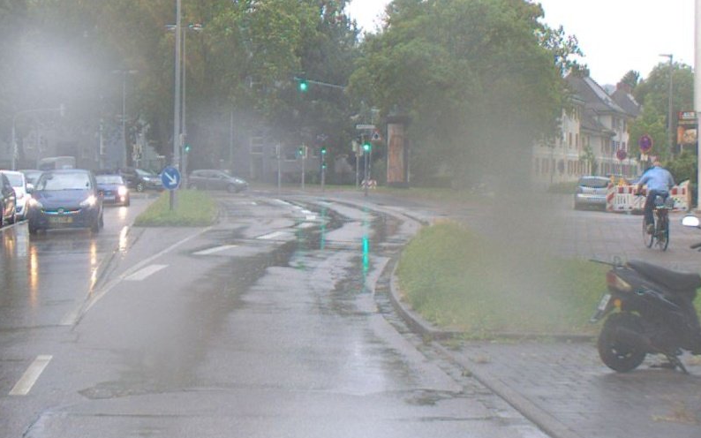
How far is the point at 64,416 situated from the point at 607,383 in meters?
4.04

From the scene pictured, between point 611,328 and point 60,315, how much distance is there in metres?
6.03

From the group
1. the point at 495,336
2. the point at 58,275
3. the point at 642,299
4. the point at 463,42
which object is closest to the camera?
the point at 642,299

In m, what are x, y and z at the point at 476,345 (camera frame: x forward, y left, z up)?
(12.74, -1.10, -1.06)

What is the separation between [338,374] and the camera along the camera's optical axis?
10877 mm

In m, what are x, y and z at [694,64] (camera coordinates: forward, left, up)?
(61.47, -14.47, 6.28)

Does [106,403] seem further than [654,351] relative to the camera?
No

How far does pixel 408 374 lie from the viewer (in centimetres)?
1102

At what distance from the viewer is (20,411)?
8.98 m

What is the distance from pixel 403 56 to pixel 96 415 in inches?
2426

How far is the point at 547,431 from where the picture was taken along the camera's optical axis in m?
8.86

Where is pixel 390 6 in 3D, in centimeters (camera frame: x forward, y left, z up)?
(7511, -207, 1067)

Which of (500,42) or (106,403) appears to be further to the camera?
(500,42)

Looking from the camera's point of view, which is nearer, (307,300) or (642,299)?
(642,299)

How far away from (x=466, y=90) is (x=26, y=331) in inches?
2482

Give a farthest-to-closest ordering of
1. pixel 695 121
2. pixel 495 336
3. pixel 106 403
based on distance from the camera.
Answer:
pixel 695 121
pixel 495 336
pixel 106 403

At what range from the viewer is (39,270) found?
33.6 metres

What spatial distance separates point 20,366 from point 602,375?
4.46 meters

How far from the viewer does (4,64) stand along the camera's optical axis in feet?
195

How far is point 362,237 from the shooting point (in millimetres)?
78316

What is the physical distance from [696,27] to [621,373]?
46.4 meters

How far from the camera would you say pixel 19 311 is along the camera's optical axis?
15131 mm

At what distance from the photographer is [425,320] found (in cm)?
1446
